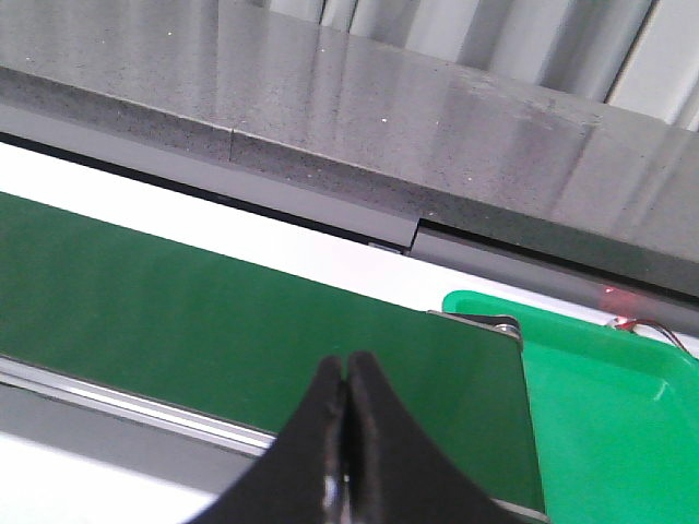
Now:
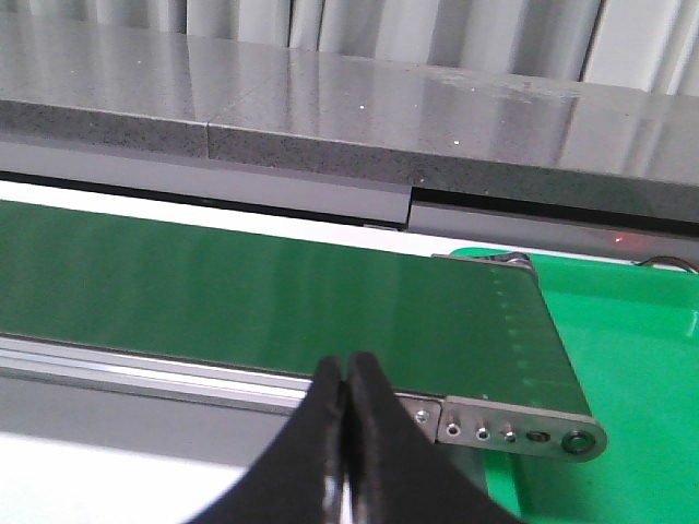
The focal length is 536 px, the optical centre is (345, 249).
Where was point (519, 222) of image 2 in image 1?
[517, 263]
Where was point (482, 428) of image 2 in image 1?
hidden
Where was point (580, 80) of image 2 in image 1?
[606, 101]
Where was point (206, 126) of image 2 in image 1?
[231, 132]
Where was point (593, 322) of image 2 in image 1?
[567, 381]
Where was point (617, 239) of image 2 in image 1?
[608, 290]
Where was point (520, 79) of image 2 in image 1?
[546, 94]
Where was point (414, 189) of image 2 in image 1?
[422, 220]
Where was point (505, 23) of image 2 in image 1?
[540, 33]
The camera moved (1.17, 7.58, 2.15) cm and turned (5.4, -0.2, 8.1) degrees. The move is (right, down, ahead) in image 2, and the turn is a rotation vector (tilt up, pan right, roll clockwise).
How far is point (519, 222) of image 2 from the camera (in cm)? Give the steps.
Match in image 1: (517, 263)
Lens distortion: small
With the camera's turn undone = (517, 263) rotated by (-5.4, 0.2, -8.1) degrees = (524, 289)
Disparity in y = 289 - 222 = 67 px
Pixels from centre = 289 - 249 = 40 px
Depth = (focal length × move down - pixels from centre × move ahead) / disparity = (536 × 7.58 - 40 × 2.15) / 67 = (4062.88 - 86) / 67 = 3976.88 / 67 = 59.4 cm
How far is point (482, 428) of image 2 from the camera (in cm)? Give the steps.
Match in image 1: hidden, so can't triangulate
Estimated depth ≈ 26.8 cm
